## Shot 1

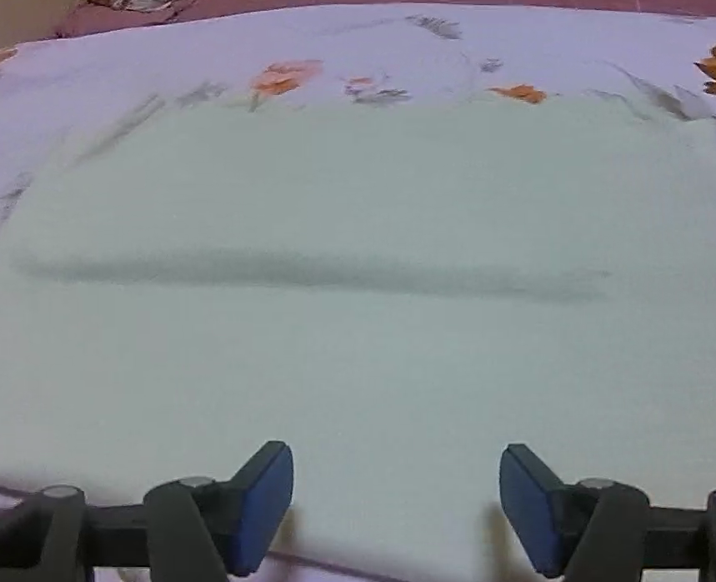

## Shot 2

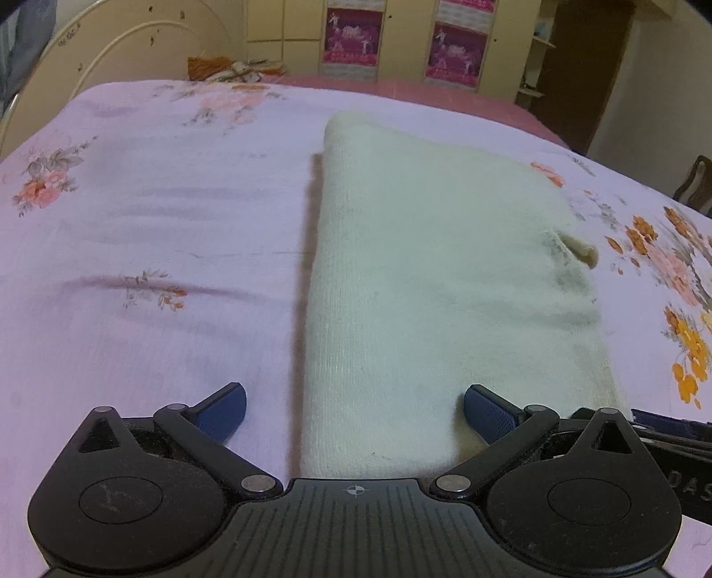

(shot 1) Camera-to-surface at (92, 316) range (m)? 0.272 meters
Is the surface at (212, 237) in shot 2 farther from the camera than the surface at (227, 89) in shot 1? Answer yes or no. no
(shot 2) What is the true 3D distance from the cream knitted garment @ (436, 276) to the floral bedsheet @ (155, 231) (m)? 0.185 meters
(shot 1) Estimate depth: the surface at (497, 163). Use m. 0.303 meters
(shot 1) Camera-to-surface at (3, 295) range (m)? 0.294 meters
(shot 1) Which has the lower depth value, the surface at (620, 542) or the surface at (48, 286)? the surface at (620, 542)
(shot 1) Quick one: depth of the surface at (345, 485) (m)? 0.192 meters
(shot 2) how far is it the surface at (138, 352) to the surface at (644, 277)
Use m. 0.407 meters
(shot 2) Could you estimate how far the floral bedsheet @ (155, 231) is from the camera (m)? 0.195 meters
